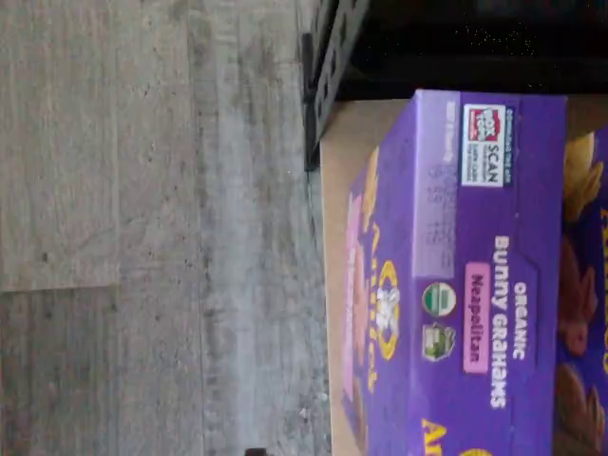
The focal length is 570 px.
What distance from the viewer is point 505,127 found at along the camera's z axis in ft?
0.568

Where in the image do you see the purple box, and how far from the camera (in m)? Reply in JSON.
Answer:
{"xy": [456, 286], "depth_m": 0.169}

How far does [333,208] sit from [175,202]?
13.3 cm

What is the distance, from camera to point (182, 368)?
0.424m

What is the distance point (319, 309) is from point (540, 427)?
0.278 meters

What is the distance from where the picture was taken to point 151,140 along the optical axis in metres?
0.437

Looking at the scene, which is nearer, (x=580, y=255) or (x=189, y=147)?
(x=580, y=255)

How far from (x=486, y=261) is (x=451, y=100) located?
0.050 metres

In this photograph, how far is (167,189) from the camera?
0.435m

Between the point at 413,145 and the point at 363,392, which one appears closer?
the point at 413,145

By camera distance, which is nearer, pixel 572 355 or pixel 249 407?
pixel 572 355

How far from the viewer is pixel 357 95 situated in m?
0.373

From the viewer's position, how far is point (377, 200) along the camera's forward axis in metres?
0.233

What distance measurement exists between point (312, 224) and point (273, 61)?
132mm

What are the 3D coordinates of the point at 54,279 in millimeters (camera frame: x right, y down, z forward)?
(-188, 30, 421)

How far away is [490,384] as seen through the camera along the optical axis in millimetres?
167

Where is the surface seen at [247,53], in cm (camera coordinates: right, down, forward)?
(-5.1, -14.5, 45.1)

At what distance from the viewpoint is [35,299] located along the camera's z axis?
41.9cm
